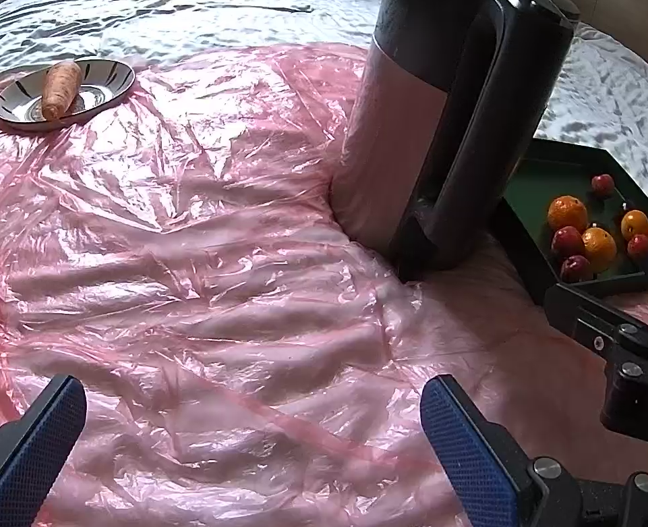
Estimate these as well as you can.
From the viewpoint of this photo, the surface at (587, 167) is 508mm away.
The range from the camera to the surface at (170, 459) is 170mm.
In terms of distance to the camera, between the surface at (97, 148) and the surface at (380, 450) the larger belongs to the surface at (97, 148).
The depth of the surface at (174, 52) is 526mm.
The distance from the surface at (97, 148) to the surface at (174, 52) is 278mm.
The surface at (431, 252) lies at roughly 311mm from the camera.
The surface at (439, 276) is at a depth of 317mm.
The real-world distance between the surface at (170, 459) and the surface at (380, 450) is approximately 102mm.
